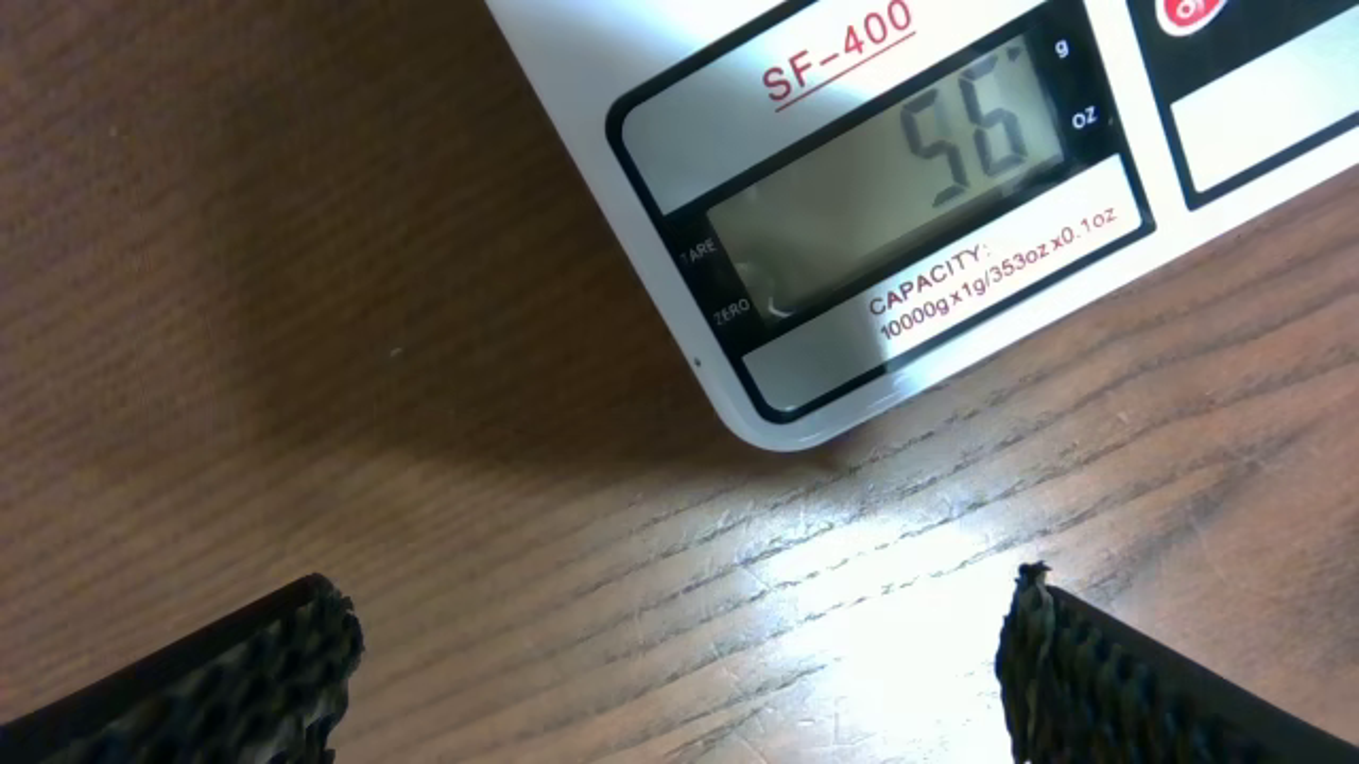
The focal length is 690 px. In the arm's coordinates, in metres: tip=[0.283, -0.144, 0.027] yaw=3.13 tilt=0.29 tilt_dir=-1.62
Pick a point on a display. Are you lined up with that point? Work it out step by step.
Display: pixel (914, 181)
Spot straight below the gripper: (673, 524)
Gap right in the picture ≈ 0.036 m
Gap up in the picture ≈ 0.062 m
Picture right, in the arm's axes = (cos(yaw), sin(yaw)) = (cos(3.13), sin(3.13)) = (-1.000, 0.012)
Picture up, in the arm's axes = (-sin(yaw), cos(yaw)) = (-0.012, -1.000)
Move = gap right × picture right + gap up × picture up = 0.036 × (-1.000, 0.012) + 0.062 × (-0.012, -1.000) = (-0.037, -0.062) m
Target = tip + move = (0.283, -0.144) + (-0.037, -0.062) = (0.246, -0.206) m
Length of the move = √((-0.037)² + (-0.062)²) = 0.072 m
Lined up (within 0.02 m)? 0.072 ≥ 0.02, so no
